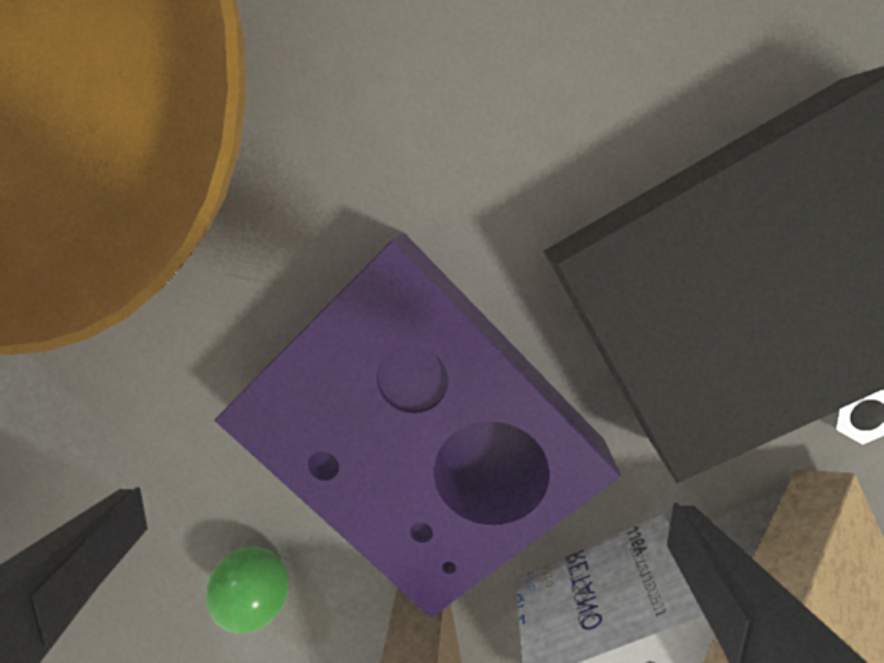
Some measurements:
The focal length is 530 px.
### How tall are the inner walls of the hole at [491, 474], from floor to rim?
25 millimetres

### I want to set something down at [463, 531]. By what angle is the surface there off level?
0 deg

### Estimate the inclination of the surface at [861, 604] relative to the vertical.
45 deg

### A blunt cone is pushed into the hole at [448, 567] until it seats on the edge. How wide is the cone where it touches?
5 millimetres

